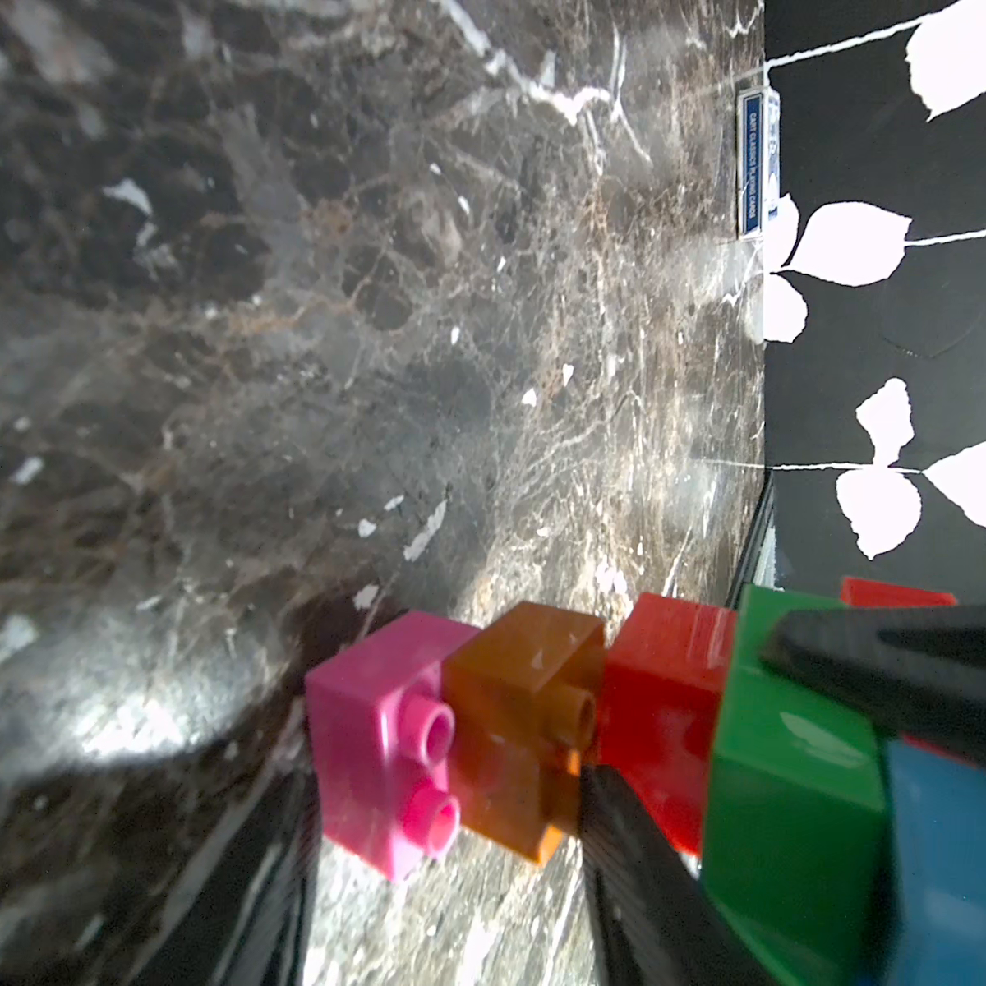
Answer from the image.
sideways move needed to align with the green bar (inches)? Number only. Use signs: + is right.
+1.7
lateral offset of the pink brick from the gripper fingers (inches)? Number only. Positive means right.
-0.4
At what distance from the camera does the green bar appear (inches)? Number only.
2.6
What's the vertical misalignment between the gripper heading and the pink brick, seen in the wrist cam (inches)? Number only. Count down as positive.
-0.5
